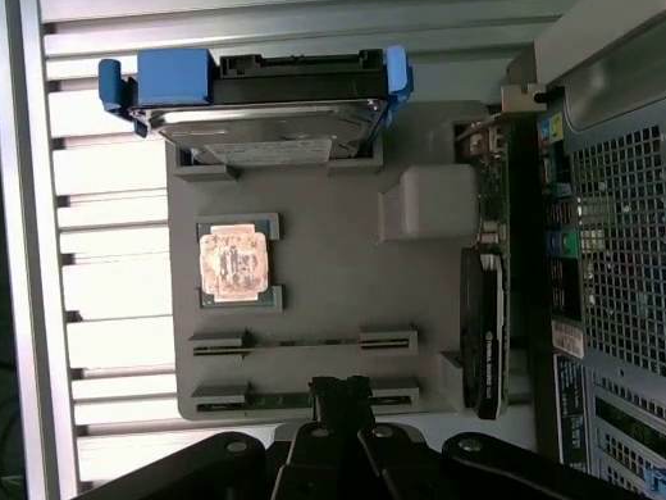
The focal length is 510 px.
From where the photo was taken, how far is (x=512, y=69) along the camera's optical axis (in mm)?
324

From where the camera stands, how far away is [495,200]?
26.8 centimetres

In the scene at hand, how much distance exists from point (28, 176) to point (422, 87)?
0.277m

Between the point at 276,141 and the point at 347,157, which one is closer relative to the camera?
the point at 276,141

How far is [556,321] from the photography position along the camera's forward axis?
32.7cm

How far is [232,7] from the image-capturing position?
0.336 m

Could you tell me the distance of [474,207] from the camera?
0.201 metres

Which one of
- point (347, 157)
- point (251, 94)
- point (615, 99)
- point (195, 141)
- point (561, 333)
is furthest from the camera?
point (561, 333)

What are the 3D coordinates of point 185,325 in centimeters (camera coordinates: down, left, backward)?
(5.0, 9.9, -33.5)

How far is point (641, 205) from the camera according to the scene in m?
0.234

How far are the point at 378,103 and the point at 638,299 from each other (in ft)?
0.515

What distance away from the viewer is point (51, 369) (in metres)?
0.342

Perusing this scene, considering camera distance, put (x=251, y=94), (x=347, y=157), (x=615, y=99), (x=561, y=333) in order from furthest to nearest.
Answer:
(x=561, y=333)
(x=347, y=157)
(x=615, y=99)
(x=251, y=94)

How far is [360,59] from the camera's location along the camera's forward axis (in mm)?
188

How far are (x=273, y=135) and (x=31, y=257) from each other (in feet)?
0.735

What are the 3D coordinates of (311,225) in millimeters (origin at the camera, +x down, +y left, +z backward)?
(-17, 14, -333)

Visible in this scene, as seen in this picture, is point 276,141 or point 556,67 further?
point 556,67

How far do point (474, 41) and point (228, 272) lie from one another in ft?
0.743

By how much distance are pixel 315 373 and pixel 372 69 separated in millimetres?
213

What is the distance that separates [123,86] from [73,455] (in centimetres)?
27.8

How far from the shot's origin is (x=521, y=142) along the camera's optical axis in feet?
1.102

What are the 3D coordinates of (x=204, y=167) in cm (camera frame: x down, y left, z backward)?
(-4.9, 7.6, -29.4)

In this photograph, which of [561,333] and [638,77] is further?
[561,333]
